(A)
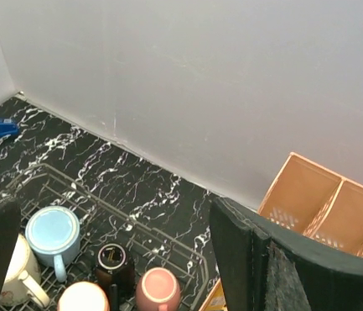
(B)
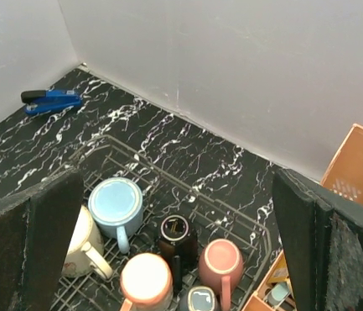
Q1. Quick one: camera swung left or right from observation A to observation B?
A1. Left

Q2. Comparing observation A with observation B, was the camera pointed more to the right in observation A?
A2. Yes

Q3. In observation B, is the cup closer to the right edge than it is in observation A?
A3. Yes

